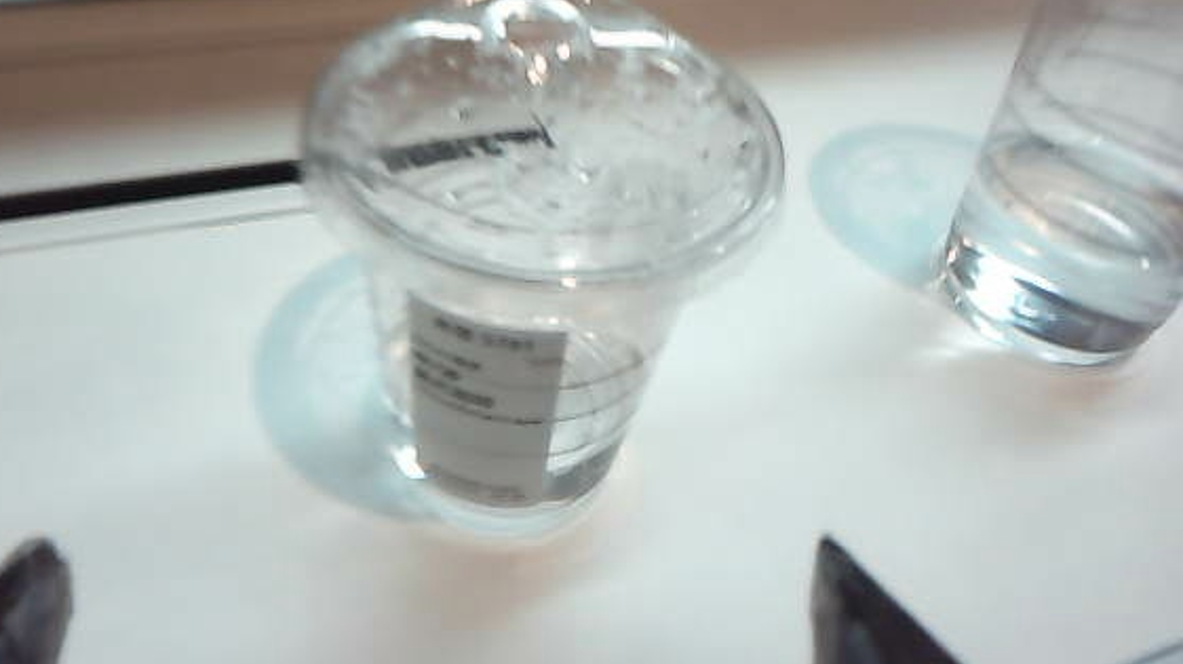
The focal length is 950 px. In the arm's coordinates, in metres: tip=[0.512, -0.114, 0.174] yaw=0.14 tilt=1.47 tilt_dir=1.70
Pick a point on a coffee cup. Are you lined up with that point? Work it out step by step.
Coffee cup: pixel (538, 245)
Going straight down, the gripper lands: below the image
Offset right in the image ≈ 0.012 m
Offset up in the image ≈ 0.084 m
Image right, in the arm's axes = (cos(yaw), sin(yaw)) = (cos(0.14), sin(0.14)) = (0.990, 0.140)
Image up, in the arm's axes = (-sin(yaw), cos(yaw)) = (-0.140, 0.990)
Move = offset right × image right + offset up × image up = 0.012 × (0.990, 0.140) + 0.084 × (-0.140, 0.990) = (0.000, 0.085) m
Goal = tip + move = (0.512, -0.114) + (0.000, 0.085) = (0.512, -0.029) m
Length of the move = √(0.000² + 0.085²) = 0.085 m
Lined up (within 0.02 m)? 0.085 ≥ 0.02, so no
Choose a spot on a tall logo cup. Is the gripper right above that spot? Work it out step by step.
Tall logo cup: pixel (1080, 89)
Going straight down, the gripper lands: below the image
Offset right in the image ≈ 0.159 m
Offset up in the image ≈ 0.173 m
Image right, in the arm's axes = (cos(yaw), sin(yaw)) = (cos(0.14), sin(0.14)) = (0.990, 0.140)
Image up, in the arm's axes = (-sin(yaw), cos(yaw)) = (-0.140, 0.990)
Move = offset right × image right + offset up × image up = 0.159 × (0.990, 0.140) + 0.173 × (-0.140, 0.990) = (0.133, 0.194) m
Goal = tip + move = (0.512, -0.114) + (0.133, 0.194) = (0.645, 0.080) m
Length of the move = √(0.133² + 0.194²) = 0.235 m
Lined up (within 0.02 m)? 0.235 ≥ 0.02, so no
